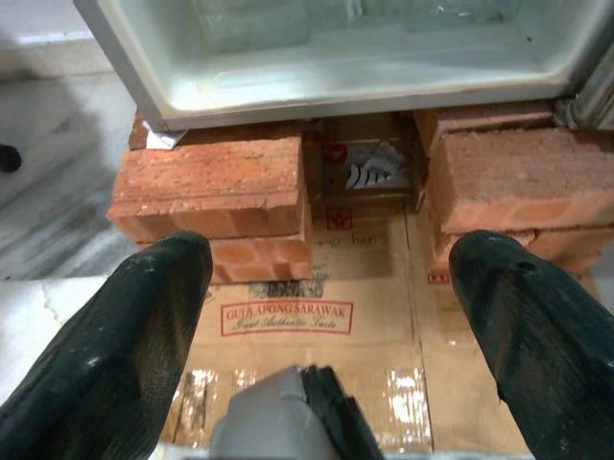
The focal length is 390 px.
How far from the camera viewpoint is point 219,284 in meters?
0.545

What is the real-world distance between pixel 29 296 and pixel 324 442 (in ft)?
1.901

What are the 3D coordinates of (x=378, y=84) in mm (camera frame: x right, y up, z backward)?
(66, 139, -381)

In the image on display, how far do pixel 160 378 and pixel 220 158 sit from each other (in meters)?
0.367

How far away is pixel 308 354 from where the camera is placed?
490mm

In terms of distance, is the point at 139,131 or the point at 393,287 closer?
the point at 139,131

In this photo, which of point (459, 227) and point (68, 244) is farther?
point (68, 244)

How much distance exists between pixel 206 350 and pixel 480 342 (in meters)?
0.465

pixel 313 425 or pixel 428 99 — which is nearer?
pixel 313 425

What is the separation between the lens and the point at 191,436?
1.485ft

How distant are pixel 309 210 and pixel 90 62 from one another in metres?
0.628

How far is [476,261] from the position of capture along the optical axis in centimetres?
8.7

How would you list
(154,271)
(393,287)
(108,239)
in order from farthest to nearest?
(108,239), (393,287), (154,271)

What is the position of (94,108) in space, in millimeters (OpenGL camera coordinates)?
(-435, 241, -789)

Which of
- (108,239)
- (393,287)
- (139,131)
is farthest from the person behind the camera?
(108,239)

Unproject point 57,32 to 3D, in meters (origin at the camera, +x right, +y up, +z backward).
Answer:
(-0.500, 0.388, -0.775)

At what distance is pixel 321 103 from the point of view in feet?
1.268

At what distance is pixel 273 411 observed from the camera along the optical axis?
0.199m

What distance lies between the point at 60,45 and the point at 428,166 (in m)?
0.773

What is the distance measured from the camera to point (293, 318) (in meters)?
0.514

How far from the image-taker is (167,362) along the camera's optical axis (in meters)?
0.073

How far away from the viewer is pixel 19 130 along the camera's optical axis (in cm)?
77.8

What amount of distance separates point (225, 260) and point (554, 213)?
1.173 ft
